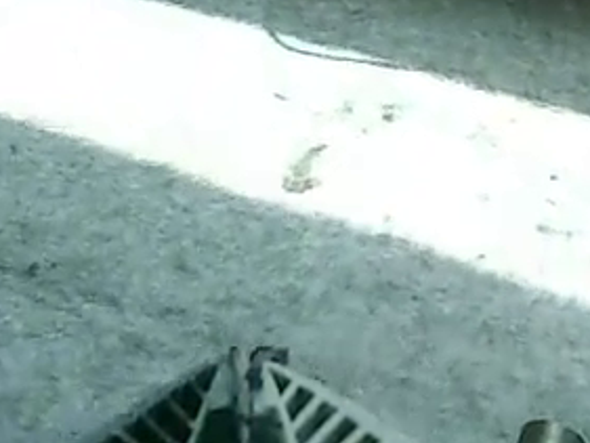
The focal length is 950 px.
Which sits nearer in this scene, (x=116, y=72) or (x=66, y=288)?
(x=66, y=288)

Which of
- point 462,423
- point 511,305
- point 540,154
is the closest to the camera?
point 462,423

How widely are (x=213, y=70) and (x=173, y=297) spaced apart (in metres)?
0.107

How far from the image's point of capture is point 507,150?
1.145 feet

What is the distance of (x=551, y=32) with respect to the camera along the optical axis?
398 millimetres

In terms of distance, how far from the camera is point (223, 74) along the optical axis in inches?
14.16

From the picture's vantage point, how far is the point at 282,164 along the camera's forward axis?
332 millimetres

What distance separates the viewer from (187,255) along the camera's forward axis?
30.2cm

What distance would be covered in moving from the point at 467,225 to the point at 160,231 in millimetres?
103

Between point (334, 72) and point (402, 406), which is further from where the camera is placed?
point (334, 72)

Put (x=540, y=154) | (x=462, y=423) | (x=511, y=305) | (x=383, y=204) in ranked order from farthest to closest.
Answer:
(x=540, y=154) > (x=383, y=204) > (x=511, y=305) > (x=462, y=423)

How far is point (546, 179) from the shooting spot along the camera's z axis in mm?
340

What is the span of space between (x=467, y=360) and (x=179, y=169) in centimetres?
11.7

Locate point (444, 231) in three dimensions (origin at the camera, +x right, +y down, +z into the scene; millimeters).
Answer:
(50, 4, 319)

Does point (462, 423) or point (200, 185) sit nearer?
point (462, 423)

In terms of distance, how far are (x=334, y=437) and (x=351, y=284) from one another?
7.48 inches

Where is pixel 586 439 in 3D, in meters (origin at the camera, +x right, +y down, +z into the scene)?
(0.084, 0.063, 0.272)

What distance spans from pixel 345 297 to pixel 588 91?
0.148 metres

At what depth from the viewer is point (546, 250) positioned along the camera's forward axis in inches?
12.52

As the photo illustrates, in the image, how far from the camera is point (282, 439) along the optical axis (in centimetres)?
11.2

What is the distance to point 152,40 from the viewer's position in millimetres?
368

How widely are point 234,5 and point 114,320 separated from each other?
0.161 m

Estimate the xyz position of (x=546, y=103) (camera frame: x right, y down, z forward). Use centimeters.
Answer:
(9.8, -4.6, 36.8)
